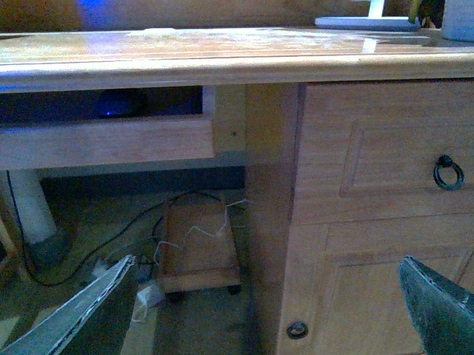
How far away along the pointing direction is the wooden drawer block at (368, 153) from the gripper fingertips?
31 cm
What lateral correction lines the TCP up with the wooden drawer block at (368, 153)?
right 16 cm
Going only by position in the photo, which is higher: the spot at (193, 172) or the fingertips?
the spot at (193, 172)
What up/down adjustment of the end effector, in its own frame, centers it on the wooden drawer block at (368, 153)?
down 9 cm
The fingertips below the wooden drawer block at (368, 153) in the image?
yes
